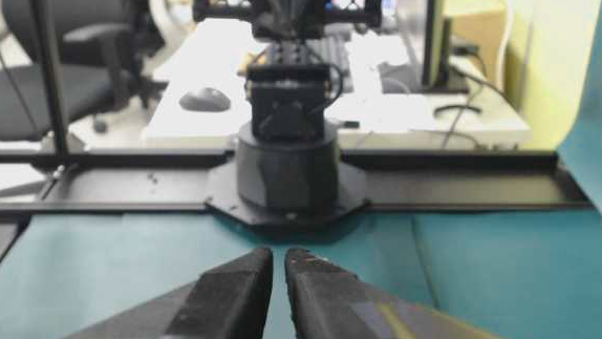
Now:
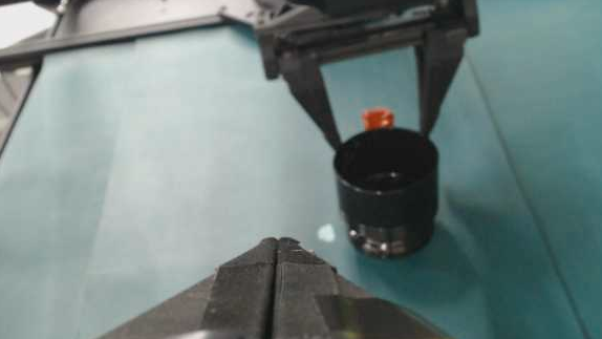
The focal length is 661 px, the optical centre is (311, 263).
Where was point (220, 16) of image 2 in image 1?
[206, 205]
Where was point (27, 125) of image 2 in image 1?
[4, 277]
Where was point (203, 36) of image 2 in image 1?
[188, 220]
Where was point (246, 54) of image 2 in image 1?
[226, 242]
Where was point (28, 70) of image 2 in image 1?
[13, 226]
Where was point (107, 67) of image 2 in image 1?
[92, 235]
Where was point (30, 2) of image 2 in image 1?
[27, 165]
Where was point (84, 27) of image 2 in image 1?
[76, 196]
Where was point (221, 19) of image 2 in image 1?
[206, 208]
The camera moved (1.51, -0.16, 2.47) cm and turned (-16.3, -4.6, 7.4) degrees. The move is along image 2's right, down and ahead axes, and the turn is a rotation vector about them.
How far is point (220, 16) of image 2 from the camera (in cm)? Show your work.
Match in image 1: (206, 205)
Lens distortion: small
Corrected for the turn = (206, 205) rotated by (16.3, 4.6, -7.4) degrees = (235, 19)
Shift in x = 235 - 220 = 15 px
Pixels from centre = 235 - 311 = -76 px
Depth = (focal length * move right - pixels from centre * move ahead) / shift = (661 * 1.51 - (-76) * 2.47) / 15 = (998.11 - (-187.72)) / 15 = 1185.83 / 15 = 79.1 cm
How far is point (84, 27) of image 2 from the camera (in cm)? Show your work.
Match in image 1: (76, 196)
Lens distortion: small
Corrected for the turn = (76, 196) rotated by (16.3, 4.6, -7.4) degrees = (102, 30)
Shift in x = 102 - 84 = 18 px
Pixels from centre = 102 - 311 = -209 px
Depth = (focal length * move right - pixels from centre * move ahead) / shift = (661 * 1.51 - (-209) * 2.47) / 18 = (998.11 - (-516.23)) / 18 = 1514.34 / 18 = 84.1 cm
